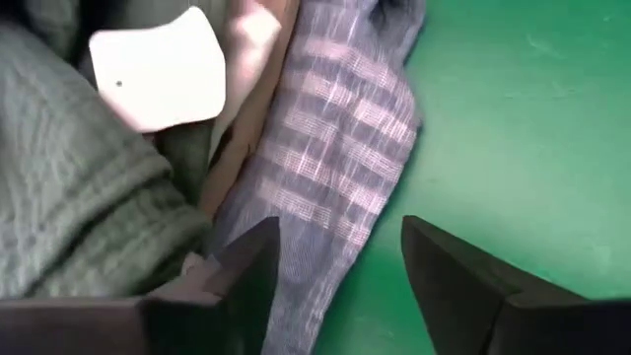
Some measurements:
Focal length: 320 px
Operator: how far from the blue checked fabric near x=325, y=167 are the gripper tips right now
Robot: About 5.1 centimeters from the blue checked fabric near x=325, y=167.
